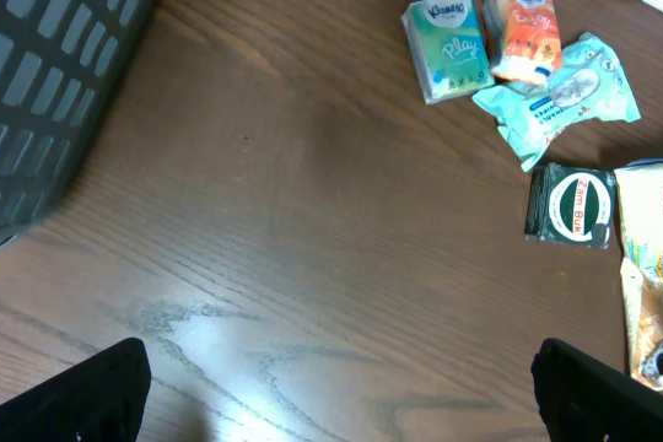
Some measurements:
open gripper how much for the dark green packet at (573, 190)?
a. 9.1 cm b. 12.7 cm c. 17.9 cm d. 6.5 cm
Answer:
d.
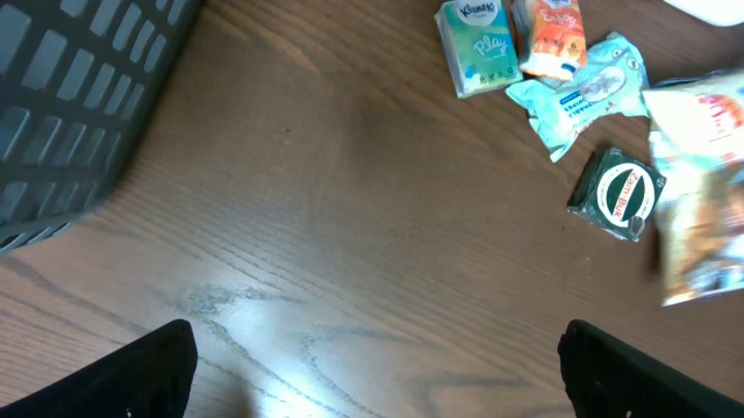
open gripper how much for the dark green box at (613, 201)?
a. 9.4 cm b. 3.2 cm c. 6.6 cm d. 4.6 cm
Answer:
c.
